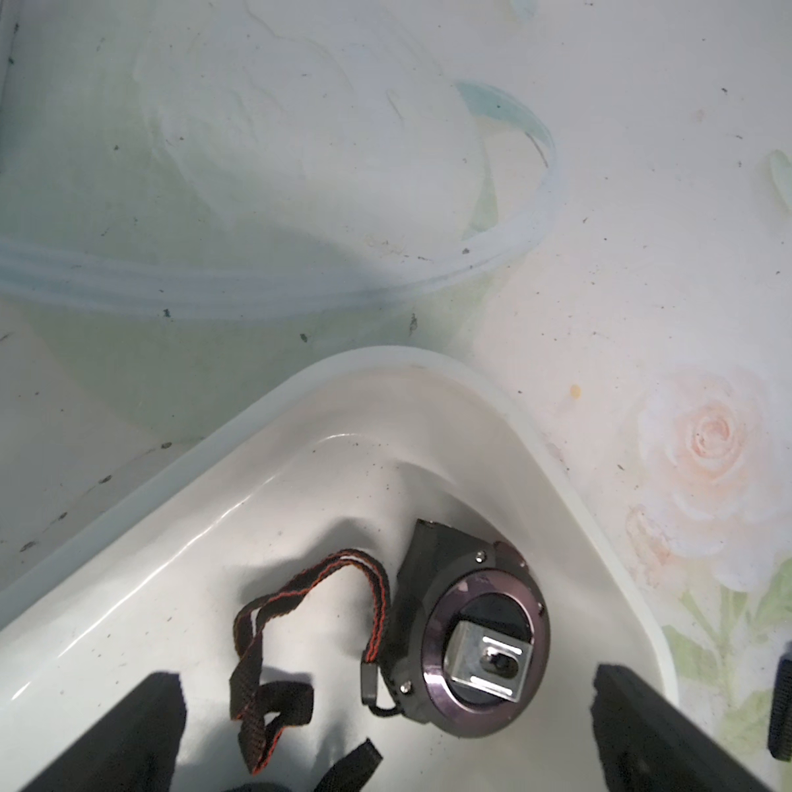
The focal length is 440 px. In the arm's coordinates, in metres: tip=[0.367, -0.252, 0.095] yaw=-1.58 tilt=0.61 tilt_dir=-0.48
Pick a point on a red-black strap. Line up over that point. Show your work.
Red-black strap: pixel (380, 596)
Going straight down, the gripper lands at: (325, 582)
Gap right in the picture ≈ 0.018 m
Gap up in the picture ≈ -0.003 m
Picture right, in the arm's axes = (cos(yaw), sin(yaw)) = (cos(-1.58), sin(-1.58)) = (-0.009, -1.000)
Picture up, in the arm's axes = (-sin(yaw), cos(yaw)) = (1.000, -0.009)
Move = gap right × picture right + gap up × picture up = 0.018 × (-0.009, -1.000) + (-0.003) × (1.000, -0.009) = (-0.003, -0.018) m
Target = tip + move = (0.367, -0.252) + (-0.003, -0.018) = (0.364, -0.270) m
Distance to move = √((-0.003)² + (-0.018)²) = 0.018 m
Lined up before the move (within 0.02 m)? 0.018 < 0.02, so yes
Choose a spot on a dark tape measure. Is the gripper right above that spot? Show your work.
Dark tape measure: pixel (466, 631)
Going straight down, the gripper lands at: (325, 582)
Gap right in the picture ≈ 0.043 m
Gap up in the picture ≈ -0.012 m
Picture right, in the arm's axes = (cos(yaw), sin(yaw)) = (cos(-1.58), sin(-1.58)) = (-0.009, -1.000)
Picture up, in the arm's axes = (-sin(yaw), cos(yaw)) = (1.000, -0.009)
Move = gap right × picture right + gap up × picture up = 0.043 × (-0.009, -1.000) + (-0.012) × (1.000, -0.009) = (-0.012, -0.043) m
Target = tip + move = (0.367, -0.252) + (-0.012, -0.043) = (0.355, -0.295) m
Distance to move = √((-0.012)² + (-0.043)²) = 0.045 m
Lined up (within 0.02 m)? 0.045 ≥ 0.02, so no
